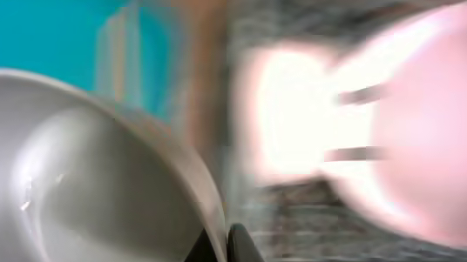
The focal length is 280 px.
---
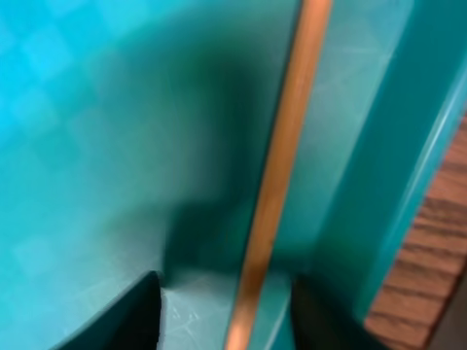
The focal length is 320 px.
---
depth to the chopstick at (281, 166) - 9.4 centimeters
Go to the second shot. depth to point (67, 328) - 10.8 centimeters
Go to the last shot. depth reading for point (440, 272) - 10.4 centimeters
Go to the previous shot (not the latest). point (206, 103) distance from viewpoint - 30.5 centimeters
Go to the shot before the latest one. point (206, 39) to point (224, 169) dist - 14.7 centimeters
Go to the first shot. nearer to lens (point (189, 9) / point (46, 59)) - point (46, 59)
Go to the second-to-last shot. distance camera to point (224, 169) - 29.5 centimeters
